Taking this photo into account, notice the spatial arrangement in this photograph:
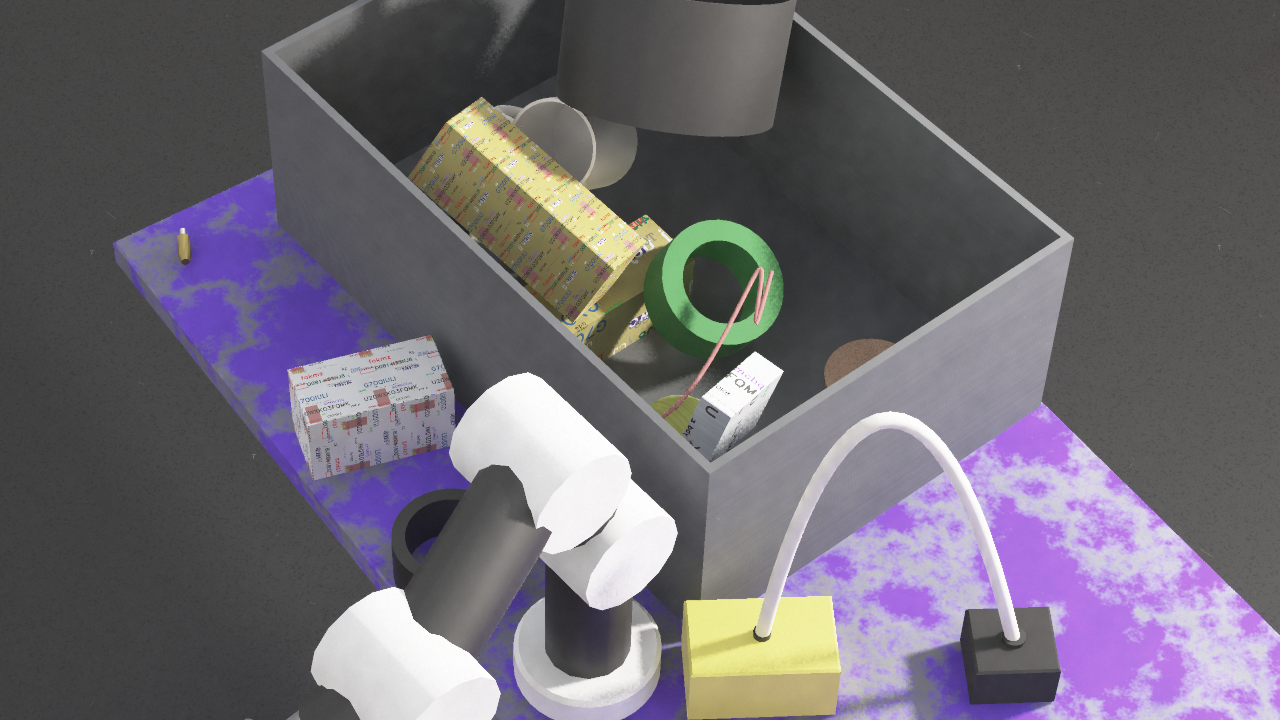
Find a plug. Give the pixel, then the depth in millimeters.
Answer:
[184,247], 2730 millimeters

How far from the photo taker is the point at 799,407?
235.6 cm

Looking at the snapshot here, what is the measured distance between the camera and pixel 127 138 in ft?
12.390

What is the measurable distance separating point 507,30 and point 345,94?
0.188 metres

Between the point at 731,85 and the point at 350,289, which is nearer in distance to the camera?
the point at 731,85

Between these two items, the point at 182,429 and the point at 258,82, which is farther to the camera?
the point at 258,82

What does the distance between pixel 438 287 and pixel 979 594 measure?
0.527 m

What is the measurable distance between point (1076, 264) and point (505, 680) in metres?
1.445

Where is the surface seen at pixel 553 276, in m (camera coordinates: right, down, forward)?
(-0.074, -0.072, 2.566)

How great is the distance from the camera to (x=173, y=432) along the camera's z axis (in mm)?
3469

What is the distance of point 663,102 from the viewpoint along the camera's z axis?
2525mm

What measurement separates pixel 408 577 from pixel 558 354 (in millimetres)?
226

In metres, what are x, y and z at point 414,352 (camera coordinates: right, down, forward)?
(-0.194, -0.006, 2.571)

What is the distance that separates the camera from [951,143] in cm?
255.0

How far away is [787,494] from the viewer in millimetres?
2422

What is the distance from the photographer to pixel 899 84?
3877mm

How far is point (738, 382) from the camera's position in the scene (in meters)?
2.472

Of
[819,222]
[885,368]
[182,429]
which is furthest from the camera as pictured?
[182,429]
